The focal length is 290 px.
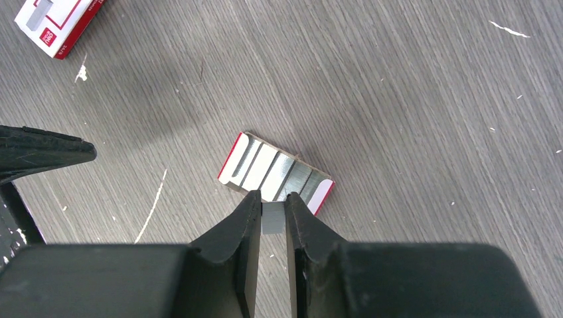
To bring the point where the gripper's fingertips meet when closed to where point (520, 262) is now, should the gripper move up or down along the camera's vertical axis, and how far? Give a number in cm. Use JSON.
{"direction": "down", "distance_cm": 5.0}

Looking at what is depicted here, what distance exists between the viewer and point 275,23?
0.193 metres

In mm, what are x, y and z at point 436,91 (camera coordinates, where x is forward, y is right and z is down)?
(186, 103, -47)

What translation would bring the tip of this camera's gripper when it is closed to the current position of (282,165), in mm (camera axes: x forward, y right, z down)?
(51, 6, -16)

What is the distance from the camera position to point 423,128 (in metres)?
0.189

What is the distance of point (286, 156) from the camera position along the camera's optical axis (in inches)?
7.86

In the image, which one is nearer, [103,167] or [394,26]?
[394,26]

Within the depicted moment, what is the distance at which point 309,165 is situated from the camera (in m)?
0.194

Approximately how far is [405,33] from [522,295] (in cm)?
19.0

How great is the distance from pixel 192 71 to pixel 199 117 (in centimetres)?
3.2

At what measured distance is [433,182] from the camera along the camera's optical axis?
19.3cm

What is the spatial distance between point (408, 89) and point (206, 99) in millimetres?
138

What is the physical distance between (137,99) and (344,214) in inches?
6.80

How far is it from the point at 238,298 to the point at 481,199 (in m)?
0.193

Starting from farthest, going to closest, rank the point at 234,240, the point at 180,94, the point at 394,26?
the point at 180,94 > the point at 394,26 > the point at 234,240

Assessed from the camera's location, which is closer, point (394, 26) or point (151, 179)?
point (394, 26)

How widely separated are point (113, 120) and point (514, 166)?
11.11 inches

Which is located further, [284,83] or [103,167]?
[103,167]

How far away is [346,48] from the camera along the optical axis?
189 mm

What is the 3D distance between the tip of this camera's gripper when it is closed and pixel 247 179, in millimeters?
60

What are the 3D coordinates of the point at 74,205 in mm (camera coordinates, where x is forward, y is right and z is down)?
(228, -164, 35)

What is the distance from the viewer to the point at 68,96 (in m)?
0.217

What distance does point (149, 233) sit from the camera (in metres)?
0.223

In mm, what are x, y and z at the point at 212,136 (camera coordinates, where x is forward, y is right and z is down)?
(207, -48, -19)

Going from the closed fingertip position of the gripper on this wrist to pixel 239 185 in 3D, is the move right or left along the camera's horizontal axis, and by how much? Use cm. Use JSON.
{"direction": "left", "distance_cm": 2.5}

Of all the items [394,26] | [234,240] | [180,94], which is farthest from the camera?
[180,94]

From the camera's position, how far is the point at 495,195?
0.189 meters
